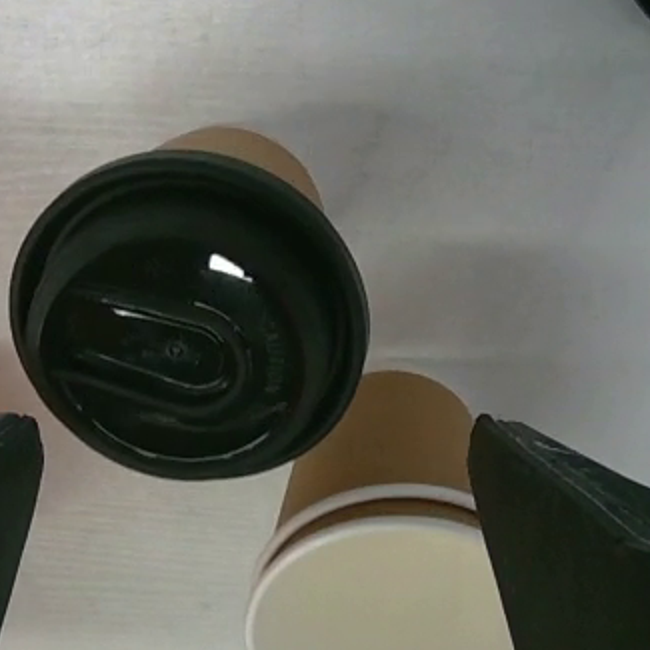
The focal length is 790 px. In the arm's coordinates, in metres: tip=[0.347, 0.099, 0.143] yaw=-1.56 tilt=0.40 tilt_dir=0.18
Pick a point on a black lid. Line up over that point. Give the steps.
Black lid: pixel (191, 303)
Going straight down, the gripper lands at: (252, 311)
Offset right in the image ≈ -0.013 m
Offset up in the image ≈ 0.001 m
Image right, in the arm's axes = (cos(yaw), sin(yaw)) = (cos(-1.56), sin(-1.56)) = (0.011, -1.000)
Image up, in the arm's axes = (-sin(yaw), cos(yaw)) = (1.000, 0.011)
Move = offset right * image right + offset up * image up = -0.013 * (0.011, -1.000) + 0.001 * (1.000, 0.011) = (0.001, 0.013) m
New position = tip + move = (0.347, 0.099) + (0.001, 0.013) = (0.348, 0.112) m
Length of the move = sqrt(0.001^2 + 0.013^2) = 0.013 m
Already lined up (within 0.02 m)? 0.013 < 0.02, so yes
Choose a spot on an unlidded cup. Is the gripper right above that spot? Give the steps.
Unlidded cup: pixel (377, 629)
Going straight down, the gripper lands at: (252, 311)
Offset right in the image ≈ 0.036 m
Offset up in the image ≈ -0.096 m
Image right, in the arm's axes = (cos(yaw), sin(yaw)) = (cos(-1.56), sin(-1.56)) = (0.011, -1.000)
Image up, in the arm's axes = (-sin(yaw), cos(yaw)) = (1.000, 0.011)
Move = offset right * image right + offset up * image up = 0.036 * (0.011, -1.000) + (-0.096) * (1.000, 0.011) = (-0.096, -0.037) m
New position = tip + move = (0.347, 0.099) + (-0.096, -0.037) = (0.251, 0.062) m
Length of the move = sqrt((-0.096)^2 + (-0.037)^2) = 0.103 m
Lined up (within 0.02 m)? 0.103 >= 0.02, so no
